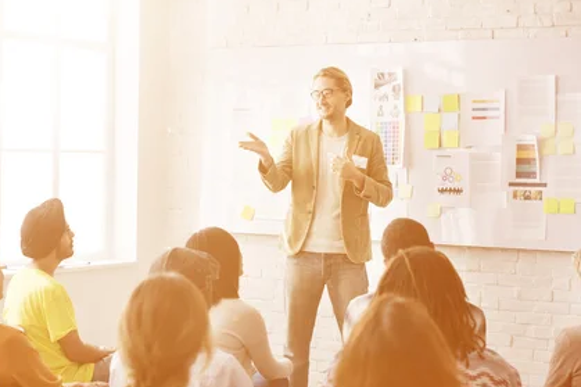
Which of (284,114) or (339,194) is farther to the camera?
(284,114)

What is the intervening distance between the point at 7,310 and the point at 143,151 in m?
2.93

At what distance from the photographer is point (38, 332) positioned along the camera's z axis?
373cm

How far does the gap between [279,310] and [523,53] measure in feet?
7.43

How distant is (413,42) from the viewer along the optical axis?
234 inches

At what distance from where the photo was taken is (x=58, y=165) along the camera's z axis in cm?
631

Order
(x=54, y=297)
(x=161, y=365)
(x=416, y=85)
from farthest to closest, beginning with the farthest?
(x=416, y=85) > (x=54, y=297) > (x=161, y=365)

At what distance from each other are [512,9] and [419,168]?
109cm

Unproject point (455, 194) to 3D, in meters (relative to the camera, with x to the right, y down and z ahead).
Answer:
(0.99, 0.01, 5.82)

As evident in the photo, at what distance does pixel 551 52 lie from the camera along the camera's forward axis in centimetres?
557

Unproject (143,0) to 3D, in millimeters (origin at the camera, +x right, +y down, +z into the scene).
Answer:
(-1007, -1320, 6622)

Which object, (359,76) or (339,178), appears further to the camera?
(359,76)

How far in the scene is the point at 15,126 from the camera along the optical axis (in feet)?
19.7

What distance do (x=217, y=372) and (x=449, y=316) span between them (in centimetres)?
70

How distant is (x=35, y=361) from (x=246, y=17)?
154 inches

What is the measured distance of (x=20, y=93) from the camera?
6.01 m

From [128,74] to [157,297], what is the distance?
470 centimetres

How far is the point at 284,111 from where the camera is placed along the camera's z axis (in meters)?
6.34

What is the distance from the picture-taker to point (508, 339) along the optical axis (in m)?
5.71

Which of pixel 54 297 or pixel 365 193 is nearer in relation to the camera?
pixel 54 297

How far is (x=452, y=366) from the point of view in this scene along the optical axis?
1800 millimetres

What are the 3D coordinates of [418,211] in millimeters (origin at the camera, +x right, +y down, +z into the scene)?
(778, 110, 5939)

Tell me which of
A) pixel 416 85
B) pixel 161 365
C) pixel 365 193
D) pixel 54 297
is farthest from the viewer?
pixel 416 85
